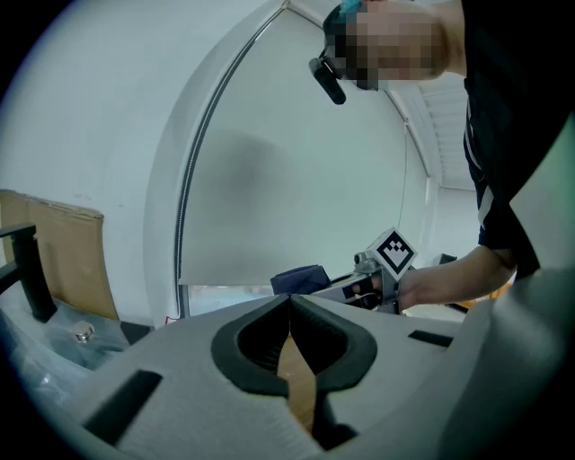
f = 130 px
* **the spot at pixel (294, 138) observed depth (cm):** 51
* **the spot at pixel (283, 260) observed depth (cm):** 57
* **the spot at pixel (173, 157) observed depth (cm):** 29
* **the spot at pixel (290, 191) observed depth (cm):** 54
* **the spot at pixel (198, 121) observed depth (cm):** 32
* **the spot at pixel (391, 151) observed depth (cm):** 95
